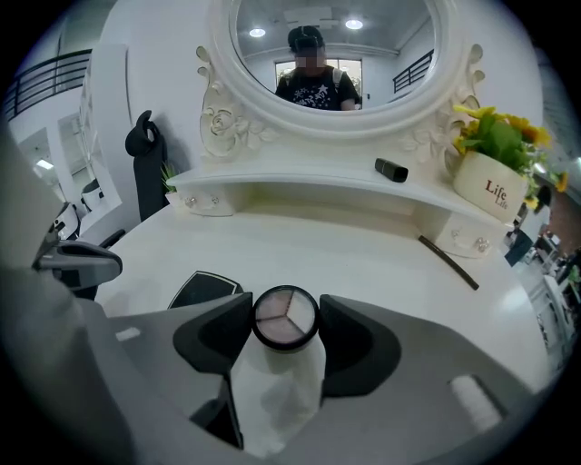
shallower of the short black tube at (392, 169) and the round compact at (285, 314):
The round compact
pixel (275, 291) distance from lens:
98 mm
which nearer pixel (224, 302) or pixel (184, 216):
Pixel (224, 302)
deeper object, pixel (180, 293) vs pixel (191, 133):
Pixel (191, 133)
pixel (360, 217) range from camera:
248 mm
depth reading for pixel (365, 199):
265 mm
Euclidean pixel (275, 291)–the round compact at (285, 314):
19 mm
